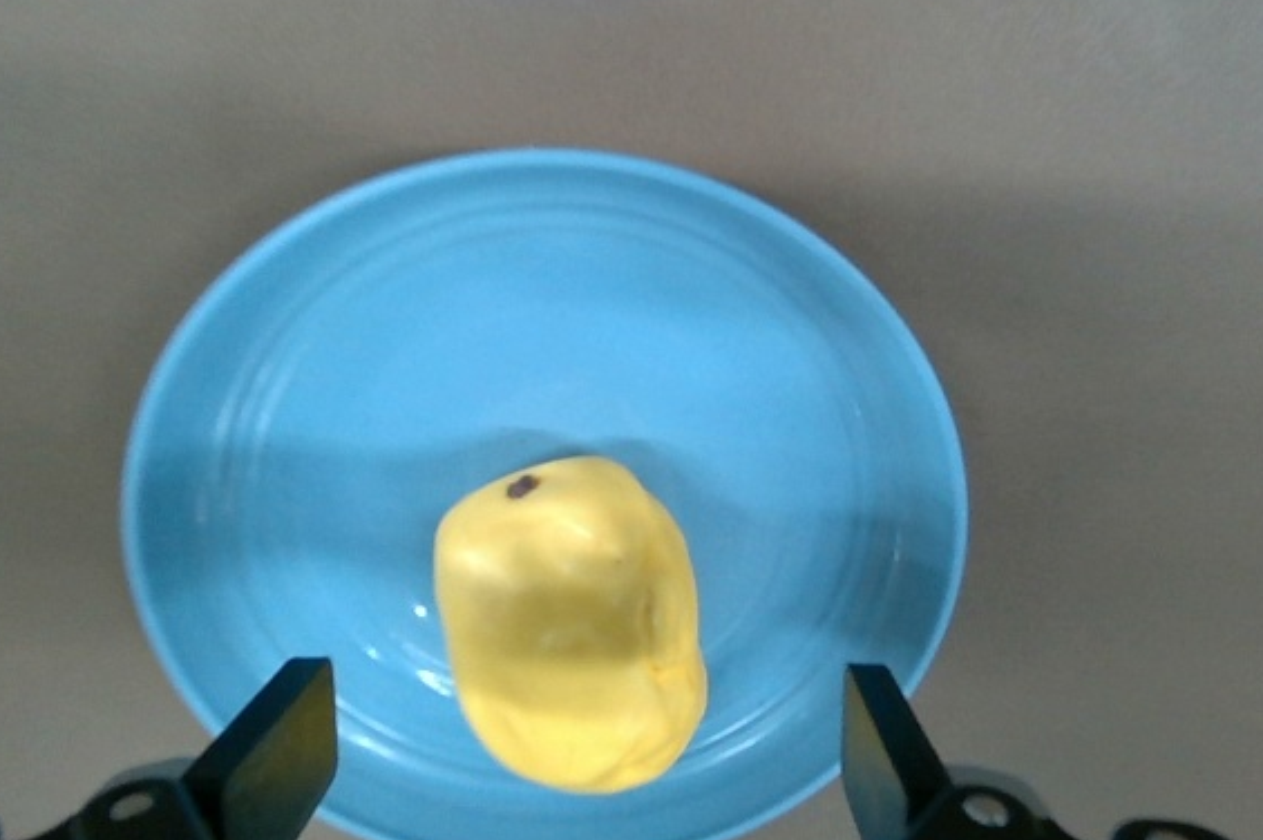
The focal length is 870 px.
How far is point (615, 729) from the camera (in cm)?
19.2
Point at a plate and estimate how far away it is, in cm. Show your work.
Position in the image: (466, 320)
Edges: (124, 511), (964, 511)
Size in the image = 964 - 124 = 840 px
Actual size ~ 19.2 cm
Distance = focal length * actual size / size in the image = 870 * 19.2 / 840 = 19.9 cm
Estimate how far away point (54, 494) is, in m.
0.215
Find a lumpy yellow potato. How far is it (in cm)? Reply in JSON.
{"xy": [566, 593], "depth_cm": 18.3}
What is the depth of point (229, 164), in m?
0.191
